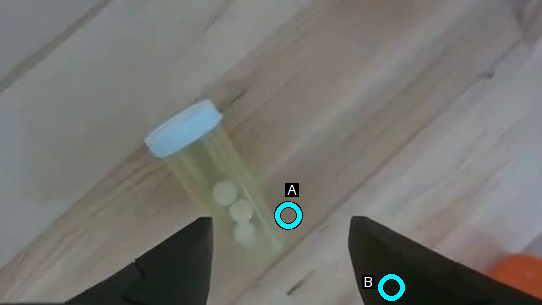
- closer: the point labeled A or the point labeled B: The point labeled B.
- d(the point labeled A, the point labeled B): 80 millimeters.
